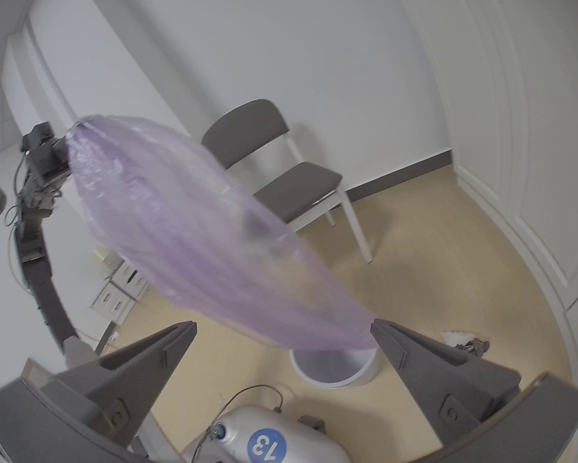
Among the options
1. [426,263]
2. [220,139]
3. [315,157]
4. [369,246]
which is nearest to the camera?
[426,263]

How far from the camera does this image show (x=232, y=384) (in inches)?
26.46

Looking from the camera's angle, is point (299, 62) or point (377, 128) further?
point (377, 128)

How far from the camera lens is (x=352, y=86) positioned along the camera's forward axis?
767mm

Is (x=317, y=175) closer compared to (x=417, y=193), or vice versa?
(x=317, y=175)

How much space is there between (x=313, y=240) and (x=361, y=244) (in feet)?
1.314

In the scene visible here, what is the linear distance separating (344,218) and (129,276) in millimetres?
2524

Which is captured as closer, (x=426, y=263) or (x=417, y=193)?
(x=426, y=263)

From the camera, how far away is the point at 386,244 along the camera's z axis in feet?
2.696

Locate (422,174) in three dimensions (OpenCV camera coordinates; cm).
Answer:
(81.4, -34.5, 99.2)

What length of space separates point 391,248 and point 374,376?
1.715 ft

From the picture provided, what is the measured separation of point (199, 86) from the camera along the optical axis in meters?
0.805

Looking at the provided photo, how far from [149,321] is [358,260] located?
6.135 feet

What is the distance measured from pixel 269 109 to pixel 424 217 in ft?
2.850

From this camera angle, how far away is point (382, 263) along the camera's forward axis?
768 mm

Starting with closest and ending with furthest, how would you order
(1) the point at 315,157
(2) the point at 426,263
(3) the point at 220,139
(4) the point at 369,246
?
(2) the point at 426,263, (3) the point at 220,139, (4) the point at 369,246, (1) the point at 315,157

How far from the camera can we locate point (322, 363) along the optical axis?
0.534m

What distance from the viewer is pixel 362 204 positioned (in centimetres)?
111.5

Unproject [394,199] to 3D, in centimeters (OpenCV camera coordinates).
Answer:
(59.8, -18.2, 99.5)

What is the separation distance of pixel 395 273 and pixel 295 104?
0.918m

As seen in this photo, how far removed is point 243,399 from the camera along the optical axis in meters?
0.599

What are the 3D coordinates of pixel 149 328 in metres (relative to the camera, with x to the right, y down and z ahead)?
(-1.244, 0.873, 1.336)

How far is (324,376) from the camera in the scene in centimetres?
47.1
